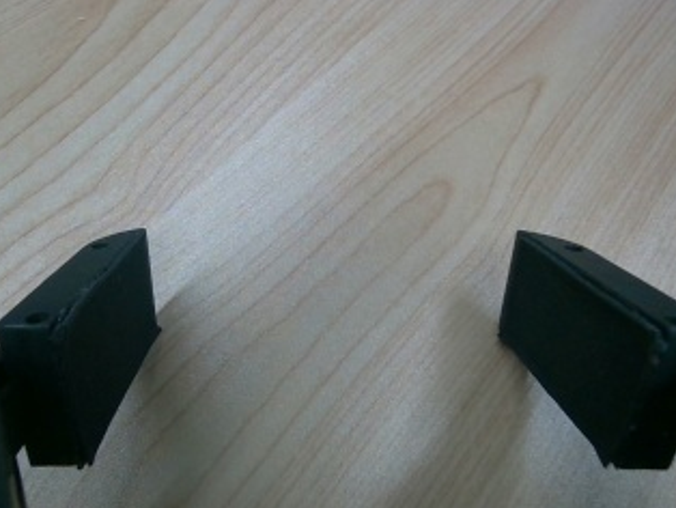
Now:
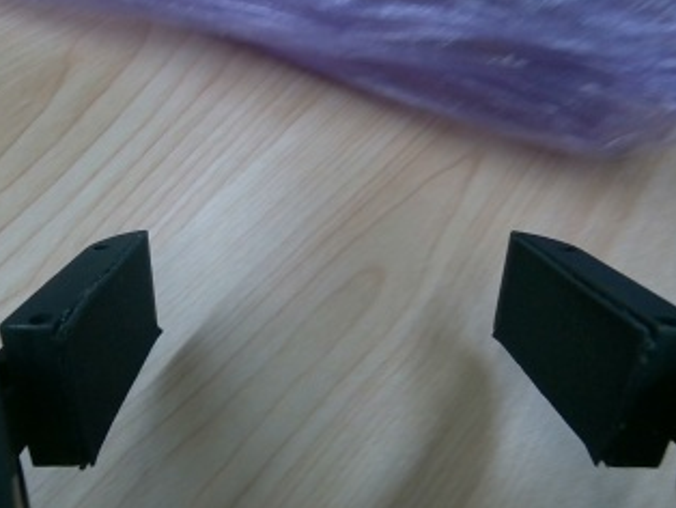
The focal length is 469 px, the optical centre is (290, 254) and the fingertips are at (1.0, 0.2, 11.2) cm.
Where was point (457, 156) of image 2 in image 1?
[519, 80]
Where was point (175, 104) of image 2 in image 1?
[233, 24]
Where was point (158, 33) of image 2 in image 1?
out of view
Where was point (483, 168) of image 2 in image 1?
[547, 91]
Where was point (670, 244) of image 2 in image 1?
out of view
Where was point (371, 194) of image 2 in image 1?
[438, 112]
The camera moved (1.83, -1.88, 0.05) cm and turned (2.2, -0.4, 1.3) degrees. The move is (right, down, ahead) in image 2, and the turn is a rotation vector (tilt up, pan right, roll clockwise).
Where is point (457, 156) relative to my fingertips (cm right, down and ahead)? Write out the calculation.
In image 1: (519, 80)
Lens distortion: small
Without the rotation = (519, 80) rotated by (-2.2, 0.4, -1.3) degrees = (516, 95)
Parallax in y = 95 − 156 = -61 px
Pixels from centre = 95 − 254 = -159 px
Depth = (focal length × move down − pixels from centre × move ahead) ÷ parallax = (469 × (-1.88) − (-159) × 0.05) ÷ (-61) = (-881.72 − (-7.95)) ÷ (-61) = -873.77 ÷ (-61) = 14.3 cm
Right of the camera = (x − centre x) × depth ÷ focal length = (457 − 290) × 14.3 ÷ 469 = 5.1 cm
Down from the camera = (y − centre y) × depth ÷ focal length = (156 − 254) × 14.3 ÷ 469 = -3.0 cm
Offset = (right, down, depth) − fingertips = (5.1, -3.0, 14.3) − (1.0, 0.2, 11.2) = (4.1, -3.2, 3.1) cm
If I closed now, would that point be between the fingertips? no
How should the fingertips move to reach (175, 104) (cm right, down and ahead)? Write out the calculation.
In image 1: (233, 24)
Lens distortion: small
Without the rotation = (233, 24) rotated by (-2.2, 0.4, -1.3) degrees = (232, 47)
Parallax in x = 232 − 175 = 57 px
Pixels from centre = 232 − 290 = -58 px
Depth = (focal length × move right − pixels from centre × move ahead) ÷ parallax = (469 × 1.83 − (-58) × 0.05) ÷ 57 = (858.27 − (-2.9)) ÷ 57 = 861.17 ÷ 57 = 15.1 cm
Right of the camera = (x − centre x) × depth ÷ focal length = (175 − 290) × 15.1 ÷ 469 = -3.7 cm
Down from the camera = (y − centre y) × depth ÷ focal length = (104 − 254) × 15.1 ÷ 469 = -4.8 cm
Offset = (right, down, depth) − fingertips = (-3.7, -4.8, 15.1) − (1.0, 0.2, 11.2) = (-4.7, -5.0, 3.9) cm
If I closed now, would that point be between the fingertips? no
